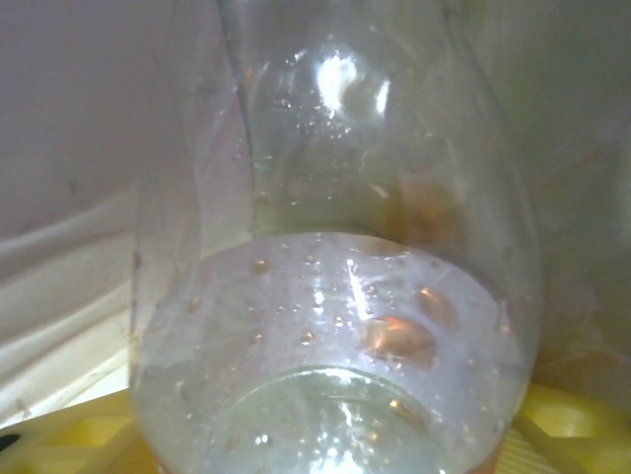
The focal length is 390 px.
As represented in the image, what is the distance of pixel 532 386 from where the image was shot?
0.08 metres

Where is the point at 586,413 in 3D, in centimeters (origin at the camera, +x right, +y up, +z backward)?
(4.7, -3.1, -6.7)

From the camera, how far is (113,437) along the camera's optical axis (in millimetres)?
64

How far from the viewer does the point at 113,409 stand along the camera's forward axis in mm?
73

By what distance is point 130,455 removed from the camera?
60 millimetres

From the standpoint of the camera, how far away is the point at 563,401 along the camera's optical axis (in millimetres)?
70

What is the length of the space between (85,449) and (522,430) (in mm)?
70

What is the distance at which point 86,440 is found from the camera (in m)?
0.07

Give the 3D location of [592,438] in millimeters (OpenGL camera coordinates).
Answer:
(43, -31, -59)

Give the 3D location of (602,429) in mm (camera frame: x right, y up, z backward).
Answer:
(47, -31, -62)

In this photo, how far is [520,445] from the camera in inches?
2.37

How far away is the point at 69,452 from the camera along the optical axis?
59 mm

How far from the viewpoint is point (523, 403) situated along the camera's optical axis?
7.1 centimetres
